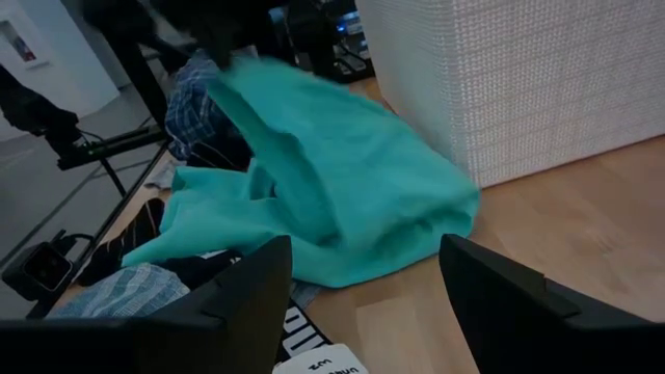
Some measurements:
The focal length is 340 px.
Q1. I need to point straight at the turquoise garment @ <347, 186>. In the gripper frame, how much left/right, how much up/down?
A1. The sideways and vertical offset from the gripper's axis to the turquoise garment @ <347, 186> is 1 mm to the right and 39 mm down.

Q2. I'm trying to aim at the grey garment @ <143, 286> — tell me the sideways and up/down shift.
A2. Needs 124 mm to the left and 69 mm down to point at the grey garment @ <143, 286>.

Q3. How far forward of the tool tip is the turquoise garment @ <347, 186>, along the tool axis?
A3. 161 mm ahead.

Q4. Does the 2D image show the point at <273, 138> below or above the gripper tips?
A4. In the 2D image, the point at <273, 138> is above the gripper tips.

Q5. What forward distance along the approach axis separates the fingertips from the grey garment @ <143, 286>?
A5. 70 mm along the approach axis.

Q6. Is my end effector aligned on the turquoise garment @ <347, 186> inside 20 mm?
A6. No.

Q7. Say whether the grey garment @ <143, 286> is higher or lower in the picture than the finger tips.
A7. In the picture, the grey garment @ <143, 286> appears lower than the finger tips.

